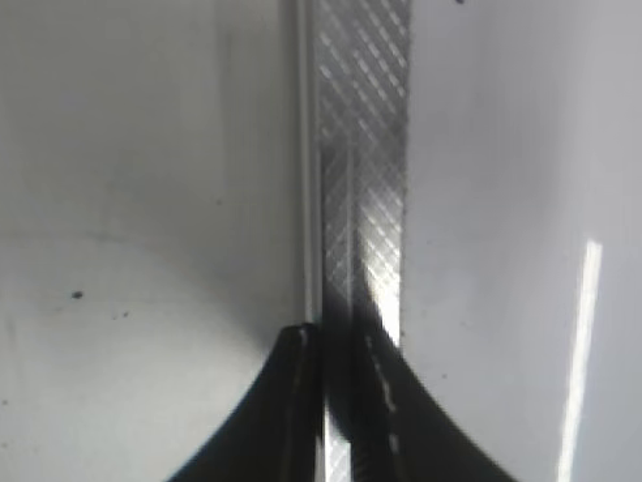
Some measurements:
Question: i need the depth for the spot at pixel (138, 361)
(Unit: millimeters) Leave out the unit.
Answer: 123

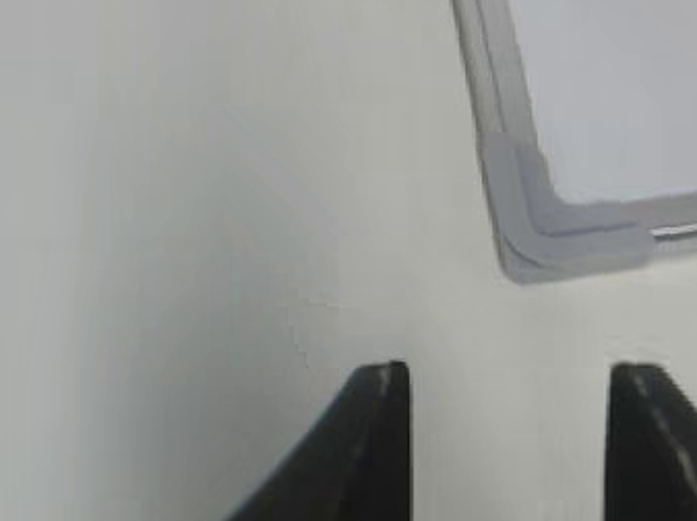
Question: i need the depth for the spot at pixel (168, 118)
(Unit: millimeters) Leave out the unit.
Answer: 368

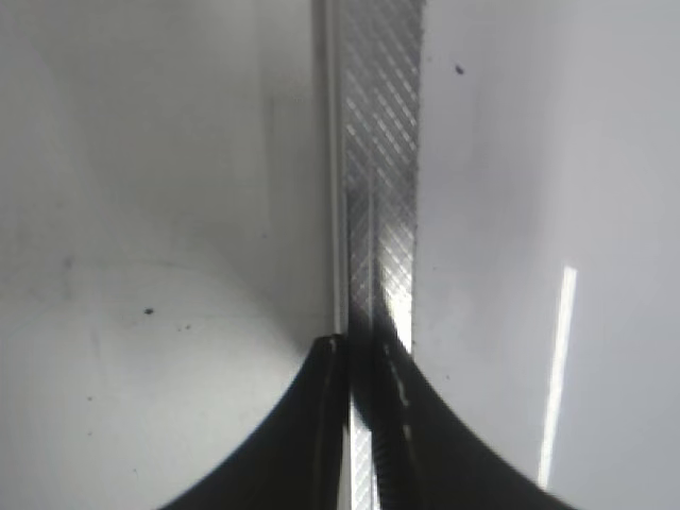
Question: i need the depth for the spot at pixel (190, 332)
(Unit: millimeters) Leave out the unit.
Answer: 119

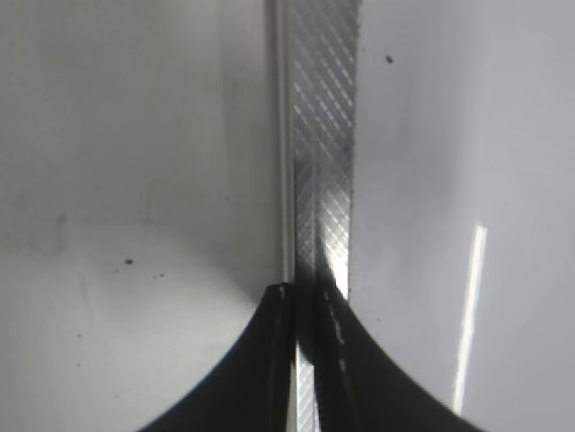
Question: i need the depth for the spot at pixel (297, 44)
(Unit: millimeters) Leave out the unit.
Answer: 101

